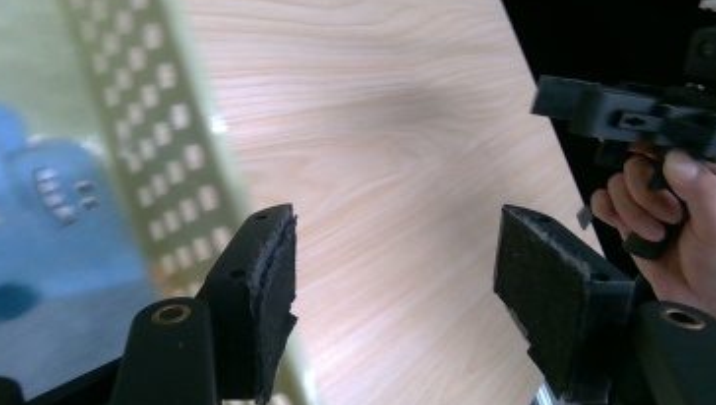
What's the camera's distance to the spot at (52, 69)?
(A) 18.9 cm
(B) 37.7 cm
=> (A) 18.9 cm
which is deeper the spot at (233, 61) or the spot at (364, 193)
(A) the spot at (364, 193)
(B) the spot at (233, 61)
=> (A) the spot at (364, 193)
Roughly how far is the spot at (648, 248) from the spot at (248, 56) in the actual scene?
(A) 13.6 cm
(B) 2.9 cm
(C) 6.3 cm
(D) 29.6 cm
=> (D) 29.6 cm
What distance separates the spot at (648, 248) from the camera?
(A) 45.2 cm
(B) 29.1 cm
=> (B) 29.1 cm
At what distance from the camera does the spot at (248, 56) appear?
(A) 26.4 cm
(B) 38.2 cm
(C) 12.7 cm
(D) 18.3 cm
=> (A) 26.4 cm
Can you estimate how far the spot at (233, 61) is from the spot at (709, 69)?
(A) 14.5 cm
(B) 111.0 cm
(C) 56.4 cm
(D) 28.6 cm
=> (D) 28.6 cm
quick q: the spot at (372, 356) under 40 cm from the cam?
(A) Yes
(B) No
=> (A) Yes
